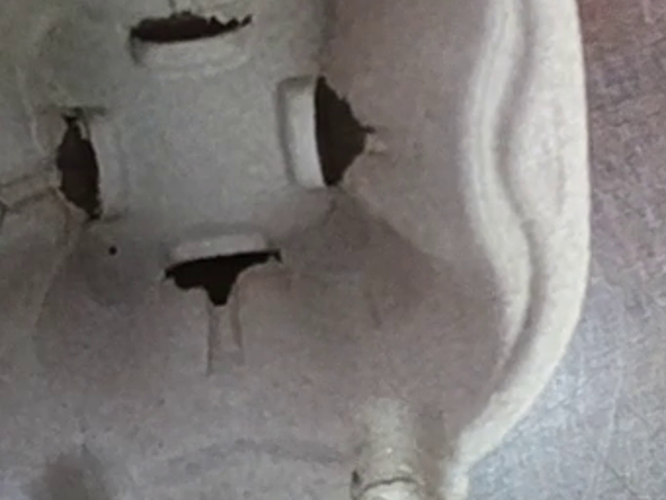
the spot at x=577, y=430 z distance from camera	15 centimeters
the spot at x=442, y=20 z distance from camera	8 centimeters
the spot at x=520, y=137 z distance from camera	8 centimeters
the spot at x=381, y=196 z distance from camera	11 centimeters
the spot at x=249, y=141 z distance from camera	12 centimeters
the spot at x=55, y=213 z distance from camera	11 centimeters
